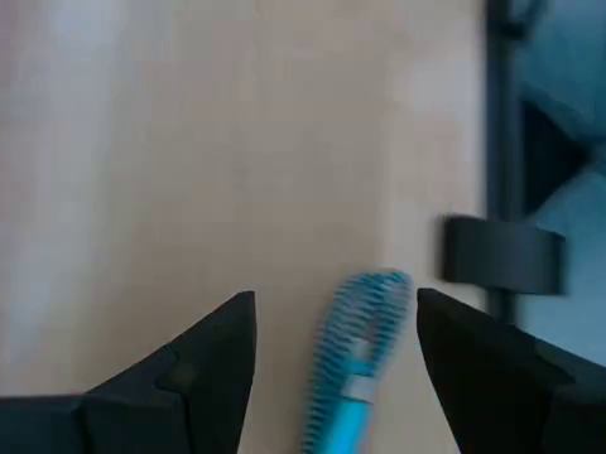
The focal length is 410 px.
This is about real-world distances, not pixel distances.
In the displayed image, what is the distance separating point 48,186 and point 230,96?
0.064 metres

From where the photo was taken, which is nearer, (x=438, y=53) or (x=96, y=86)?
(x=96, y=86)

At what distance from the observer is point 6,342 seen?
0.369 feet

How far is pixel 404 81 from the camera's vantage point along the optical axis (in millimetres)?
163

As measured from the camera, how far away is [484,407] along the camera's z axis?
7.5 centimetres

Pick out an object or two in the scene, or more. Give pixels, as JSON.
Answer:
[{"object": "teal-blue cord", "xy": [355, 360]}]

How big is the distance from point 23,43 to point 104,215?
5.8 centimetres

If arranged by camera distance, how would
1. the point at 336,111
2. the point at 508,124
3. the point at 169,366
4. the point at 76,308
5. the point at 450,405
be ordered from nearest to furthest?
the point at 169,366, the point at 450,405, the point at 76,308, the point at 336,111, the point at 508,124

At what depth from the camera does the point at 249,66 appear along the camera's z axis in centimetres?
14.4

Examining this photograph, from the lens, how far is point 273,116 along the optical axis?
5.70 inches

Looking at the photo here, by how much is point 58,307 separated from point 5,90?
0.219ft

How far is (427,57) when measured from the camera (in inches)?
6.62

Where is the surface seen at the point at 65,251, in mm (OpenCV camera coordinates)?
(-71, 7, 120)

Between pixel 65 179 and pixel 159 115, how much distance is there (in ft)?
0.116

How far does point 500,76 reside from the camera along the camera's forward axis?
0.179 m

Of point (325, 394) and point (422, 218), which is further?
point (422, 218)

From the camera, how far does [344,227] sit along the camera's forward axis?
0.148 m

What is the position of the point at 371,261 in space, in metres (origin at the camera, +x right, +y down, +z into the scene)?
(0.025, 0.013, 0.150)
